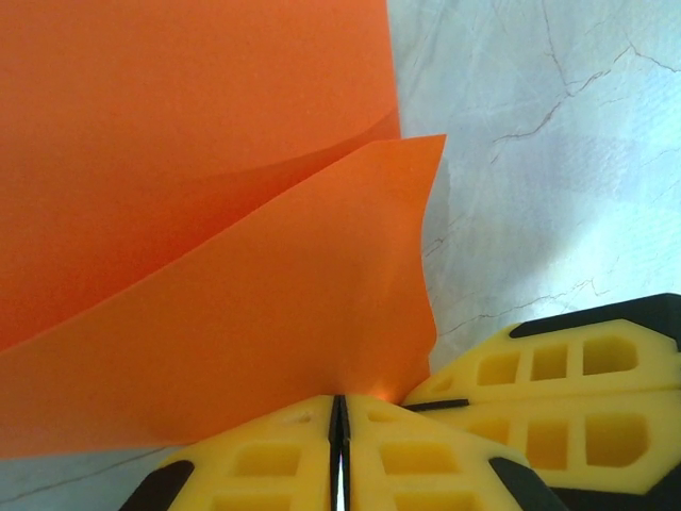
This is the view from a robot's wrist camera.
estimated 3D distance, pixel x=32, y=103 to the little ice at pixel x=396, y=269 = No little ice in this image
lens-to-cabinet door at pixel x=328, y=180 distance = Not in this picture
pixel of the orange sheet = x=213, y=213
